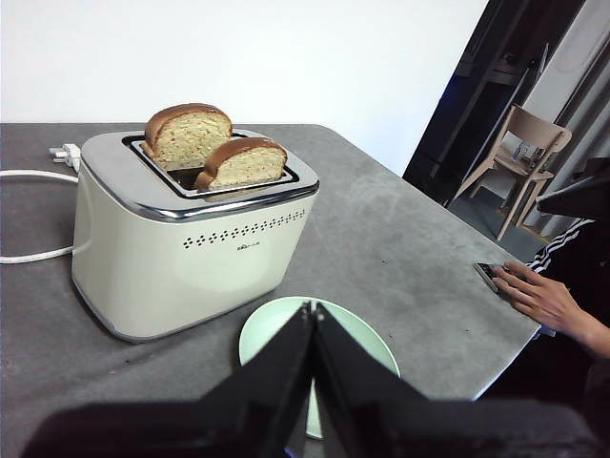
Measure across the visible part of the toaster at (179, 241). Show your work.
Physical size: about 24.4 cm
Opposite edges: (74, 228), (291, 256)
Size in pixels = sqrt((291 - 74)^2 + (256 - 228)^2) = 219 px
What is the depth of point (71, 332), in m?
0.451
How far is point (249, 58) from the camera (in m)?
0.988
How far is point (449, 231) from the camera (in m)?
0.975
